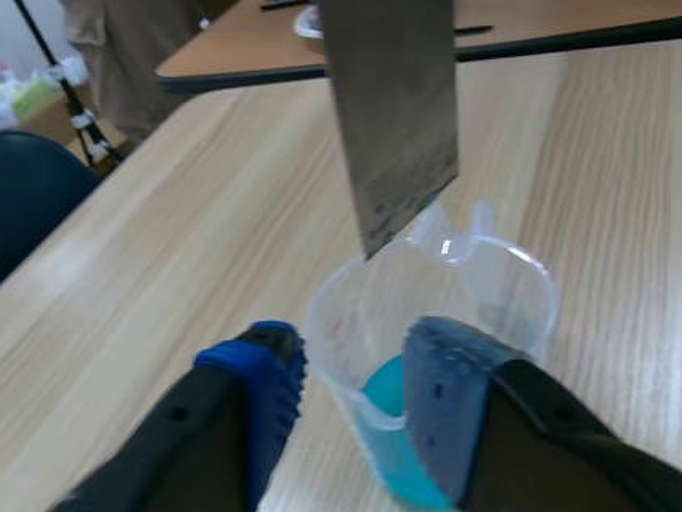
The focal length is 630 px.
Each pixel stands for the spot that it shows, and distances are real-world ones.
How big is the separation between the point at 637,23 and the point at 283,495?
0.51 m

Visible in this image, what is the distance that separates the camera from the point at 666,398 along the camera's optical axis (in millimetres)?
279

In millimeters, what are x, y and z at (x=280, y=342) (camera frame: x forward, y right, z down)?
(131, -13, 18)

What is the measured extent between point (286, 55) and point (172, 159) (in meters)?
0.22

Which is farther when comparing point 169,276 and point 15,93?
point 15,93

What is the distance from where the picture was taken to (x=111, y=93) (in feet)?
3.73

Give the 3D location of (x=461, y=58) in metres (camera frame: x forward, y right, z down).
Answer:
(0.635, 0.114, -0.188)

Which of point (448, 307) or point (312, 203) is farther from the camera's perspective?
point (312, 203)

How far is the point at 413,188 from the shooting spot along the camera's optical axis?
0.19m

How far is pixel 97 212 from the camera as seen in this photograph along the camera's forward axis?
560 millimetres

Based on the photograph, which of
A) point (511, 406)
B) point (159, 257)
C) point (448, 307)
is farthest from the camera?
point (159, 257)

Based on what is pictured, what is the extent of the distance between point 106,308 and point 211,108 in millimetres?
317

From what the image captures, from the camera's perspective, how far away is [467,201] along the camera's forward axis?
0.43m

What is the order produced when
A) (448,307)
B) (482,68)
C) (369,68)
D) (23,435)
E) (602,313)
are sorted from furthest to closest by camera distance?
(482,68) → (23,435) → (602,313) → (448,307) → (369,68)

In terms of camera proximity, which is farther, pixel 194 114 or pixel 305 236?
pixel 194 114

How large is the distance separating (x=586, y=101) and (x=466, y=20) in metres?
0.23

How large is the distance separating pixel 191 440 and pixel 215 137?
558 millimetres

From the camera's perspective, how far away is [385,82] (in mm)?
159

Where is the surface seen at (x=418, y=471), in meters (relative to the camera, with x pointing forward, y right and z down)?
(0.238, 0.030, 0.083)

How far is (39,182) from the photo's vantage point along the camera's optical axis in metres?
0.59

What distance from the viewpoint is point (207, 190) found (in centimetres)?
54.1

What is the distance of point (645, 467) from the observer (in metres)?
0.09

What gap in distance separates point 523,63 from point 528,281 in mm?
389
